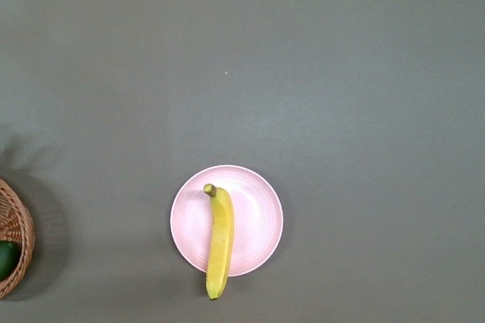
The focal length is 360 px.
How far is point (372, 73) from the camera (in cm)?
62.5
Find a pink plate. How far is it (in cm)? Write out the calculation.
Position in the image: (257, 206)
Opposite edges: (171, 210), (282, 229)
Apparent size = sqrt((282 - 171)**2 + (229 - 210)**2) = 113 px
True size ~ 19.7 cm
Depth = focal length * true size / apparent size = 360 * 19.7 / 113 = 62.8 cm
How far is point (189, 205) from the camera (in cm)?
64.1
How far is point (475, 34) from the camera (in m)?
0.616
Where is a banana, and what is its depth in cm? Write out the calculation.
Position in the image: (222, 208)
Opposite edges: (218, 187), (221, 293)
Apparent size = sqrt((221 - 218)**2 + (293 - 187)**2) = 106 px
True size ~ 17.5 cm
Depth = focal length * true size / apparent size = 360 * 17.5 / 106 = 59.4 cm
